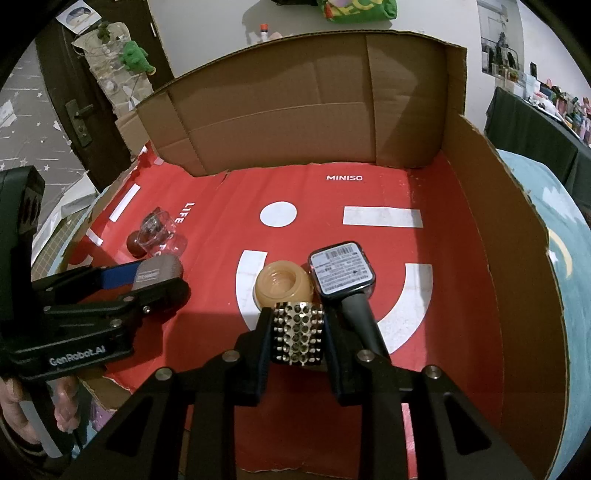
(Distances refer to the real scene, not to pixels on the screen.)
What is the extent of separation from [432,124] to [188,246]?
0.252 meters

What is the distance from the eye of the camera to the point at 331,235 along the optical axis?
0.170 m

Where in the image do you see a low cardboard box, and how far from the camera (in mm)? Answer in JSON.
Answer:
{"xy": [296, 111], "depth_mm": 183}

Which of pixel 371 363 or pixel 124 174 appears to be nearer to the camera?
pixel 371 363

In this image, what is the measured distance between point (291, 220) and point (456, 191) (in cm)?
13.8

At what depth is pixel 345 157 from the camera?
0.212 m

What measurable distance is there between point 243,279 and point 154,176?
214 mm

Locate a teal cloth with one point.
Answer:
[569, 259]

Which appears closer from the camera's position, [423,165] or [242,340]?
[242,340]

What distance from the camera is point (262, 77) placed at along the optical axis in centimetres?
15.8

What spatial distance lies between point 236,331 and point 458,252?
154 mm

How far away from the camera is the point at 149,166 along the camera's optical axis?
24.3cm

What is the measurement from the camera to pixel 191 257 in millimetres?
182

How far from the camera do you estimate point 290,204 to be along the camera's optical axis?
0.198 metres

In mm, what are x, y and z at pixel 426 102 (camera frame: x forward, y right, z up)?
(138, 113, 133)

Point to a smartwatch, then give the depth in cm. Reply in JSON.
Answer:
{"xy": [342, 268], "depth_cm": 12.4}

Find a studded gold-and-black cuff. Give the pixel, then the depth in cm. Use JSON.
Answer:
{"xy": [298, 334], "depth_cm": 10.1}

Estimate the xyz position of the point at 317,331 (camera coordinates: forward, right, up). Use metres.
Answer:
(0.103, 0.010, -0.036)

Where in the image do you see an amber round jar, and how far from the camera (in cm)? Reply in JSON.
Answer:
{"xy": [283, 285], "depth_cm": 13.1}

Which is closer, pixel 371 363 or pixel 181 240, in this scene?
pixel 371 363

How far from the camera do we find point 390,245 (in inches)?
6.03

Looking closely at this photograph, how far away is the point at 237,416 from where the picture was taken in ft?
0.329
